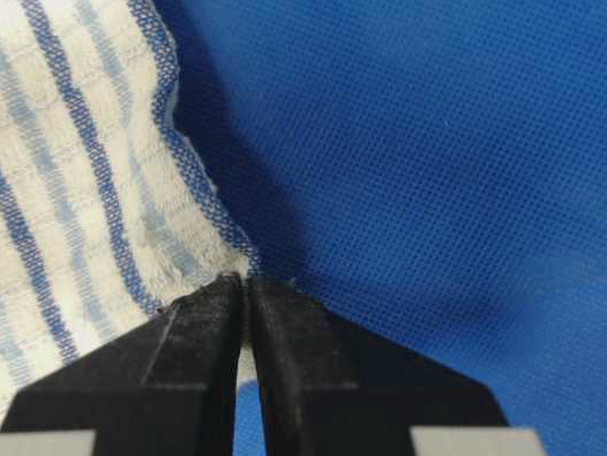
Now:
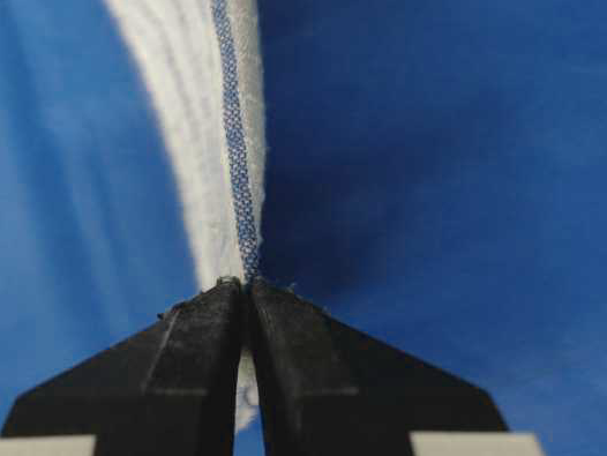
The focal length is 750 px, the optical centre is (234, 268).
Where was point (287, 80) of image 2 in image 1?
out of view
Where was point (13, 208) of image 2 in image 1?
out of view
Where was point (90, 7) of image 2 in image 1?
out of view
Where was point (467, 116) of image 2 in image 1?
out of view
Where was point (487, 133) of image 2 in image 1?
out of view
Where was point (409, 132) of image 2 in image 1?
out of view
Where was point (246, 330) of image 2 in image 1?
on the gripper
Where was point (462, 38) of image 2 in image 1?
out of view
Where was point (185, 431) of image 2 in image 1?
on the gripper
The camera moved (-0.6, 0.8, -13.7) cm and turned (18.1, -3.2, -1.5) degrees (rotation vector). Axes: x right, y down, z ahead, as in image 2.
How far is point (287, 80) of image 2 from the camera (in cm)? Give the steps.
In image 1: out of view, so can't triangulate
Depth ≈ 33.1 cm
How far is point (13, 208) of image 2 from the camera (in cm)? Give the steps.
In image 1: out of view, so can't triangulate
Depth ≈ 35.2 cm
